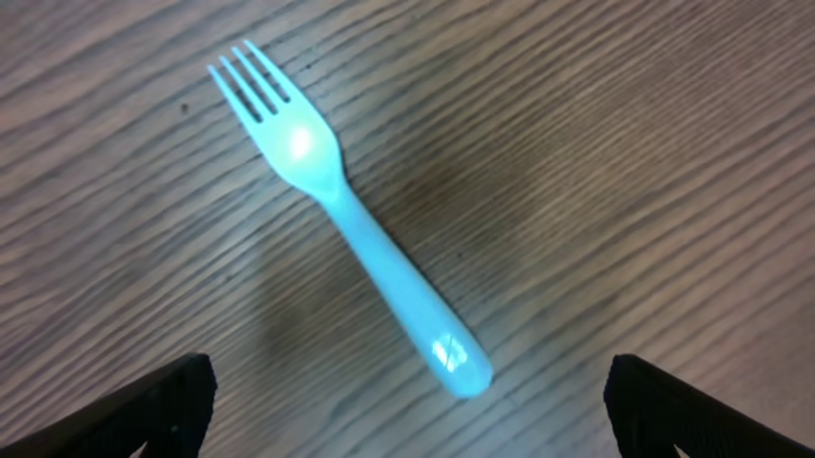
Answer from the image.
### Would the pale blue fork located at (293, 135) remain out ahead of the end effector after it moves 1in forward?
Yes

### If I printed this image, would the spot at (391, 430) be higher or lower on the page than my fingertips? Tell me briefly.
In the image, the spot at (391, 430) appears lower than the fingertips.

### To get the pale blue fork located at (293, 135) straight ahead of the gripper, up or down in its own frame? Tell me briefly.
Move up.

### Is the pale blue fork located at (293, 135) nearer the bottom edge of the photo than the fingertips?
No.

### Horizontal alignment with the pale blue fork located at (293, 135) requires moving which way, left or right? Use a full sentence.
The lateral correction needed for the pale blue fork located at (293, 135) is to the left.

